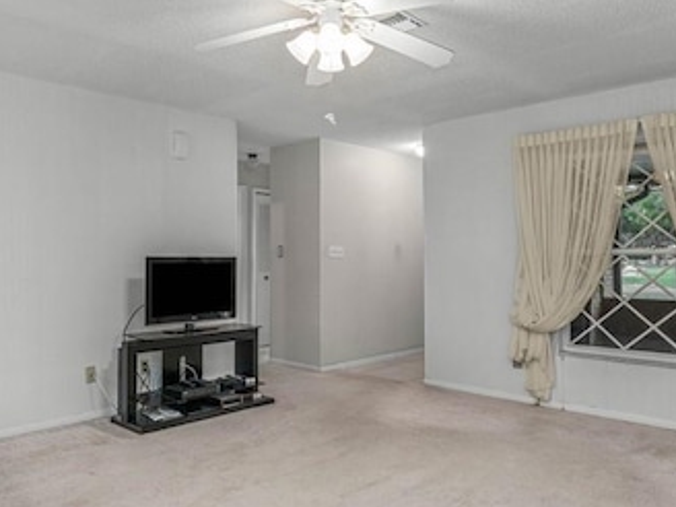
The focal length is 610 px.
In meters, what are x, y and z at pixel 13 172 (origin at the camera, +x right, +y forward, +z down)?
(-2.10, 4.02, -0.53)

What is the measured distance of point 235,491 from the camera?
2.96 m

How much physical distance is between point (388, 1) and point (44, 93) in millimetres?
2844

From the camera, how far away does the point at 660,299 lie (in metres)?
4.12

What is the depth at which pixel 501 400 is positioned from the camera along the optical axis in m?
4.79

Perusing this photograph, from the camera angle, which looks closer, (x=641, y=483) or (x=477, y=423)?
(x=641, y=483)

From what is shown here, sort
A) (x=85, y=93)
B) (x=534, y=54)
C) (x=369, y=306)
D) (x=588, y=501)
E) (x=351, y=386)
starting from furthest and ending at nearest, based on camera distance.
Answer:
(x=369, y=306) > (x=351, y=386) > (x=85, y=93) > (x=534, y=54) > (x=588, y=501)

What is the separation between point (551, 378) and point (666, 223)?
140 centimetres

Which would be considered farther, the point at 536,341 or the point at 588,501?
the point at 536,341

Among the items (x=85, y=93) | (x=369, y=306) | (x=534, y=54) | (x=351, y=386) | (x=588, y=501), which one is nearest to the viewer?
(x=588, y=501)

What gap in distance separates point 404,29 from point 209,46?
103cm

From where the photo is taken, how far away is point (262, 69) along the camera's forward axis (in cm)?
389

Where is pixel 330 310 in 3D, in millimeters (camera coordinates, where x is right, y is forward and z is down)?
(-62, 6164, 575)

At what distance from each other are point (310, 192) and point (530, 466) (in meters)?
3.69

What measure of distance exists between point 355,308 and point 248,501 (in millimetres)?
3696

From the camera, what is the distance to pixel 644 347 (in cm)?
419

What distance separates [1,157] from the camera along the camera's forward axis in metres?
3.97

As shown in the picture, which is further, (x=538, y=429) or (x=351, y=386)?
(x=351, y=386)

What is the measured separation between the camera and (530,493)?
2.88 m

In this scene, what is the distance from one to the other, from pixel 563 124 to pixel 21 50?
3670 mm

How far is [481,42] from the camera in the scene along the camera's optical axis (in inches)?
133

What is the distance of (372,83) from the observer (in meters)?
4.17

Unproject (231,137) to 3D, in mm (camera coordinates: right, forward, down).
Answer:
(-908, 5285, -1008)
